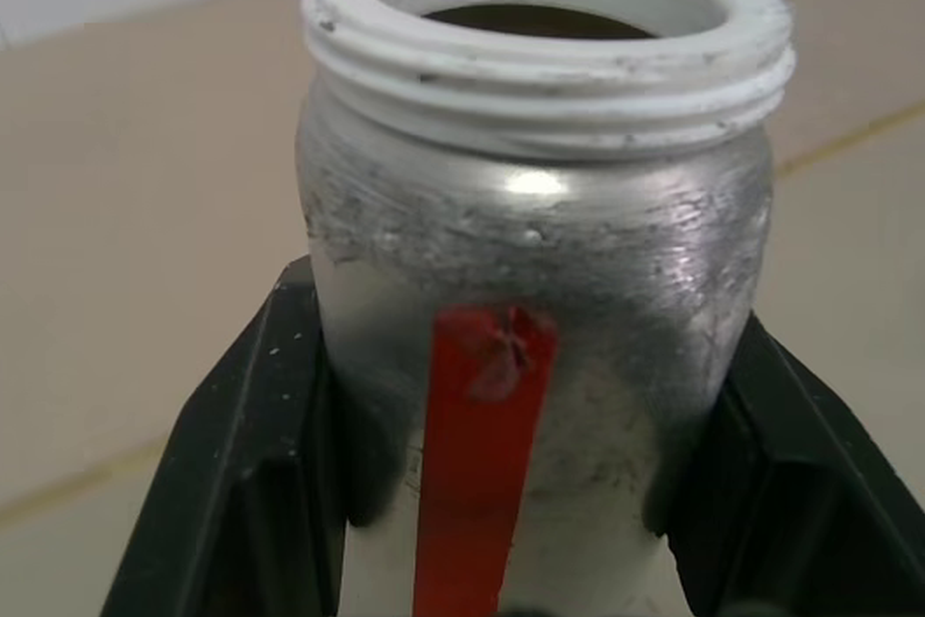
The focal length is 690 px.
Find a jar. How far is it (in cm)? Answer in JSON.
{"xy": [531, 144], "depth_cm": 5.1}
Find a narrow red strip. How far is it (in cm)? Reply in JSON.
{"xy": [461, 551], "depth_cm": 6.7}
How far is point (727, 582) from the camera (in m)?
0.07
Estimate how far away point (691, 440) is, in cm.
6.5
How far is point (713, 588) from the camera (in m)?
0.07
